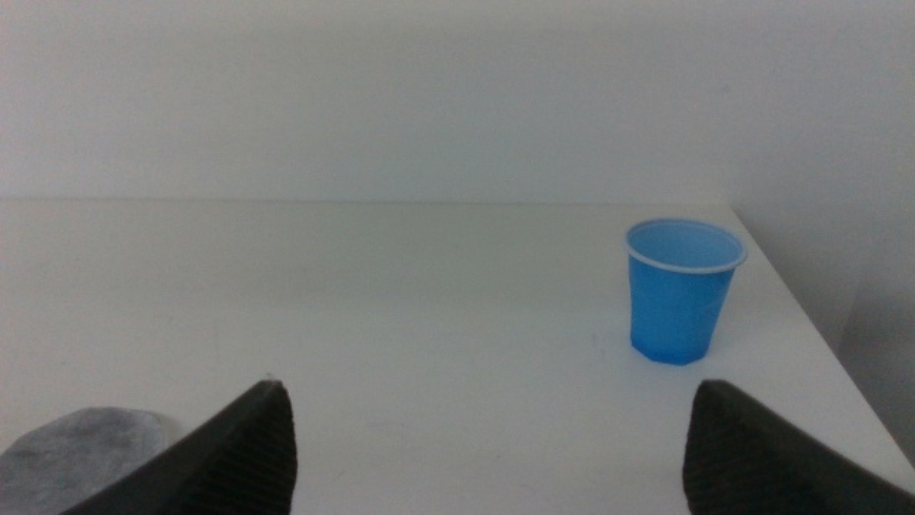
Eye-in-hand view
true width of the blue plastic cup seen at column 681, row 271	5.3 centimeters
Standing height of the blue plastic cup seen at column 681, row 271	7.8 centimeters
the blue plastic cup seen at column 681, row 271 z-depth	36.1 centimeters
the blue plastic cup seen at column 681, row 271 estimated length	9.1 centimeters
